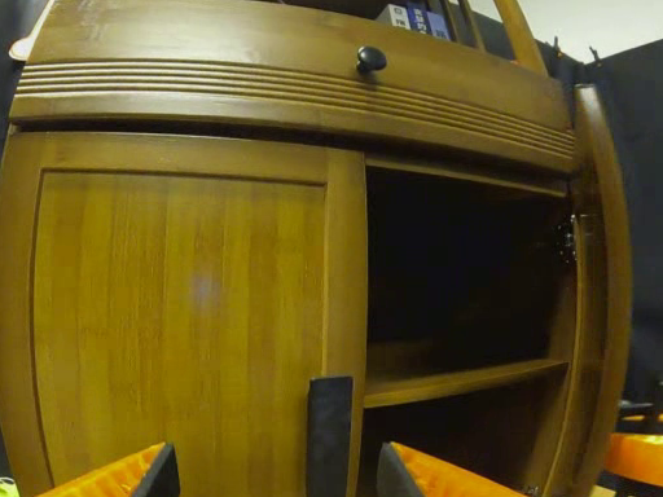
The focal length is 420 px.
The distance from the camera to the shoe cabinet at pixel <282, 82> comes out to 0.291 m.
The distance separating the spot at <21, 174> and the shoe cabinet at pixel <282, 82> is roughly 0.205 m.
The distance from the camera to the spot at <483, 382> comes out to 0.364 m.
